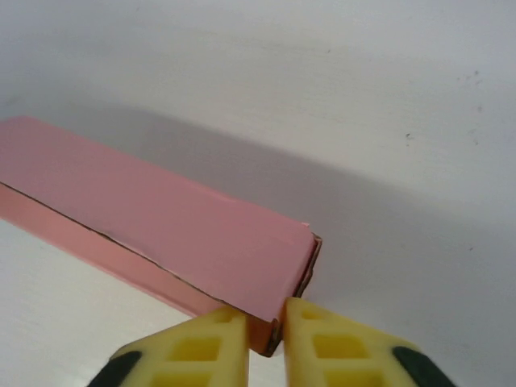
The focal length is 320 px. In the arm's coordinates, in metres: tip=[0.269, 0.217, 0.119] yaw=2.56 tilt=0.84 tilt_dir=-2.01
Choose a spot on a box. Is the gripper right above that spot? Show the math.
Box: pixel (197, 247)
Where the gripper would land: (262, 312)
Offset right in the image ≈ -0.020 m
Offset up in the image ≈ 0.019 m
Image right, in the arm's axes = (cos(yaw), sin(yaw)) = (cos(2.56), sin(2.56)) = (-0.836, 0.549)
Image up, in the arm's axes = (-sin(yaw), cos(yaw)) = (-0.549, -0.836)
Move = offset right × image right + offset up × image up = -0.020 × (-0.836, 0.549) + 0.019 × (-0.549, -0.836) = (0.006, -0.027) m
New position = tip + move = (0.269, 0.217) + (0.006, -0.027) = (0.275, 0.190) m
Length of the move = √(0.006² + (-0.027)²) = 0.028 m
Lined up (within 0.02 m)? 0.028 ≥ 0.02, so no
